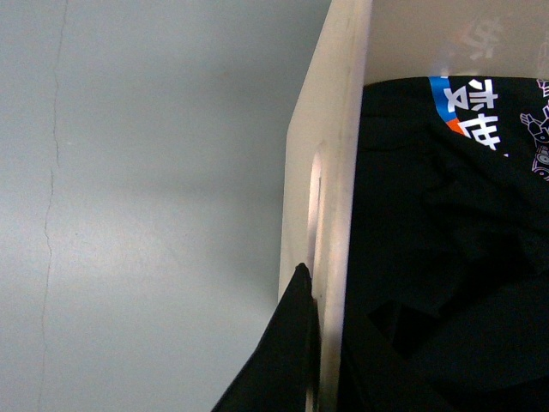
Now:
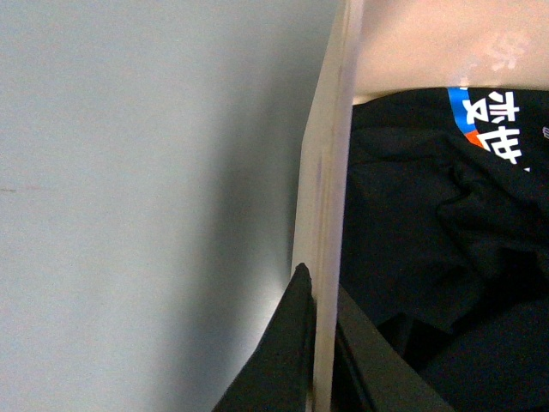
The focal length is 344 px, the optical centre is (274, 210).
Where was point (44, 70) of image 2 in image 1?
out of view
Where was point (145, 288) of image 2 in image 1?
[110, 272]
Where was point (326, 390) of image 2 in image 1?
on the gripper
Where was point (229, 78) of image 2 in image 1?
[201, 25]
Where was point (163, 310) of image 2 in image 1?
[132, 296]
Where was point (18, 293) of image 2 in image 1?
out of view
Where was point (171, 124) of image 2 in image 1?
[133, 81]
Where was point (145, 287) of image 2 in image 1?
[110, 271]
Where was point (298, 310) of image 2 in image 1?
on the gripper
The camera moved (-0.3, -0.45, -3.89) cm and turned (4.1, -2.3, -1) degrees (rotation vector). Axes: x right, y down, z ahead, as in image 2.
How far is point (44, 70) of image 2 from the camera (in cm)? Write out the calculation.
Match in image 1: out of view, so can't triangulate
Estimated depth ≈ 32.4 cm
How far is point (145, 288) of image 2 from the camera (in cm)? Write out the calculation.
Match in image 1: (110, 272)
Lens distortion: small
With the camera's turn undone = (110, 272) rotated by (-4.1, 2.3, 1) degrees = (123, 294)
Disparity in x = 123 − 145 = -22 px
Pixels from centre = 123 − 274 = -151 px
Depth = (focal length × move right − pixels from centre × move ahead) ÷ disparity = (344 × (-0.3) − (-151) × (-3.89)) ÷ (-22) = (-103.2 − 587.39) ÷ (-22) = -690.59 ÷ (-22) = 31.4 cm
